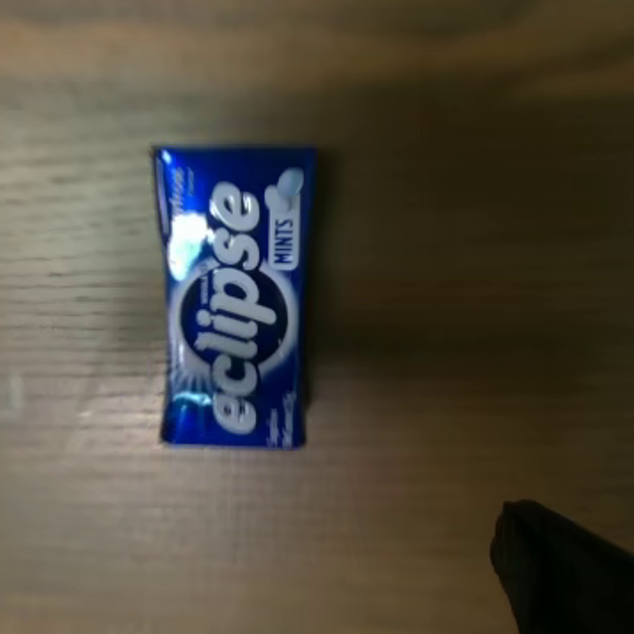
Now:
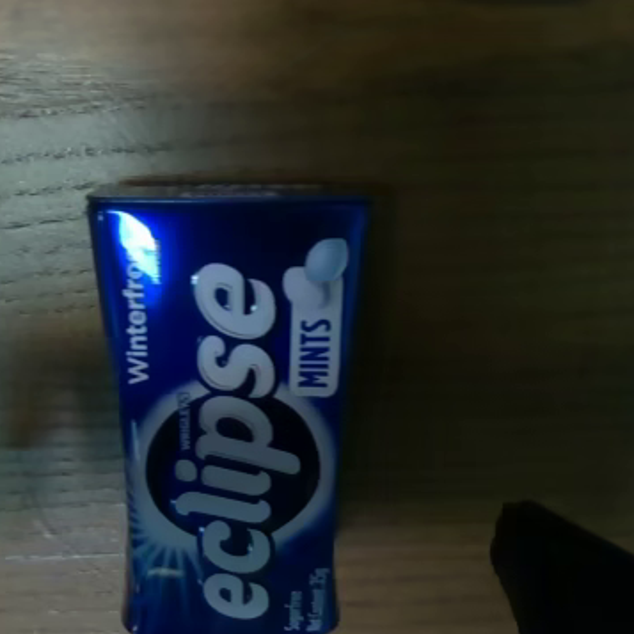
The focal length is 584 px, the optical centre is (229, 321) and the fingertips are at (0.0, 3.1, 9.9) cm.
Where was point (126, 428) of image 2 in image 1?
[168, 287]
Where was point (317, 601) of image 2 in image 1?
[288, 419]
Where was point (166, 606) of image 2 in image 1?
[188, 420]
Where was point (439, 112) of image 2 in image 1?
[372, 106]
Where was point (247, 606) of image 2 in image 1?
[241, 419]
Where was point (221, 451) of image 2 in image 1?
[226, 305]
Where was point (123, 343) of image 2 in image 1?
[168, 231]
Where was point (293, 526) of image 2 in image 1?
[272, 361]
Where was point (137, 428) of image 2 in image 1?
[175, 288]
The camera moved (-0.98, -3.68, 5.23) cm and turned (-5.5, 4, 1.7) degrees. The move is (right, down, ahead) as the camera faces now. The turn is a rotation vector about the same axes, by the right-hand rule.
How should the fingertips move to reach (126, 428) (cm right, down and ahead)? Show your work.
Match in image 1: (168, 287)
Lens distortion: small
Without the rotation = (168, 287) rotated by (5.5, -4, -1.7) degrees = (124, 232)
Disparity in y = 232 - 428 = -196 px
Pixels from centre = 232 - 321 = -89 px
Depth = (focal length × move down - pixels from centre × move ahead) / disparity = (584 × (-3.68) - (-89) × 5.23) / (-196) = (-2149.12 - (-465.47)) / (-196) = -1683.65 / (-196) = 8.6 cm
Right of the camera = (x - centre x) × depth / focal length = (126 - 229) × 8.6 / 584 = -1.5 cm
Down from the camera = (y - centre y) × depth / focal length = (428 - 321) × 8.6 / 584 = 1.6 cm
Offset = (right, down, depth) - fingertips = (-1.5, 1.6, 8.6) - (0.0, 3.1, 9.9) = (-1.5, -1.5, -1.3) cm
Is that point where the fingertips would close? no
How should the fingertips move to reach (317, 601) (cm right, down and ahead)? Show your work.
Match in image 1: (288, 419)
Lens distortion: small
Without the rotation = (288, 419) rotated by (5.5, -4, -1.7) degrees = (249, 361)
Disparity in y = 361 - 601 = -240 px
Pixels from centre = 361 - 321 = 40 px
Depth = (focal length × move down - pixels from centre × move ahead) / disparity = (584 × (-3.68) - 40 × 5.23) / (-240) = (-2149.12 - 209.2) / (-240) = -2358.32 / (-240) = 9.8 cm
Right of the camera = (x - centre x) × depth / focal length = (317 - 229) × 9.8 / 584 = 1.5 cm
Down from the camera = (y - centre y) × depth / focal length = (601 - 321) × 9.8 / 584 = 4.7 cm
Offset = (right, down, depth) - fingertips = (1.5, 4.7, 9.8) - (0.0, 3.1, 9.9) = (1.5, 1.6, -0.1) cm
Is that point where the fingertips would close? maybe
